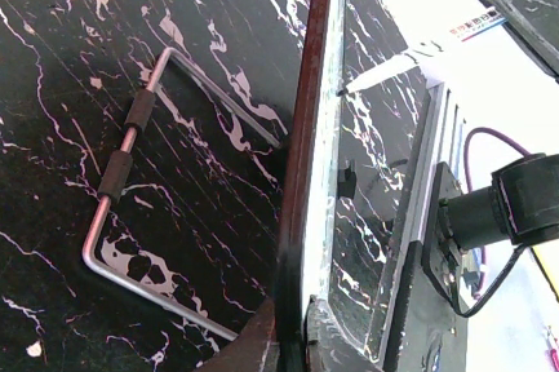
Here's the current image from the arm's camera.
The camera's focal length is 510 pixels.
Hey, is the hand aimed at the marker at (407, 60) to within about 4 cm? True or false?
false
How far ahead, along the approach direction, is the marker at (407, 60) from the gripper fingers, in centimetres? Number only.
17
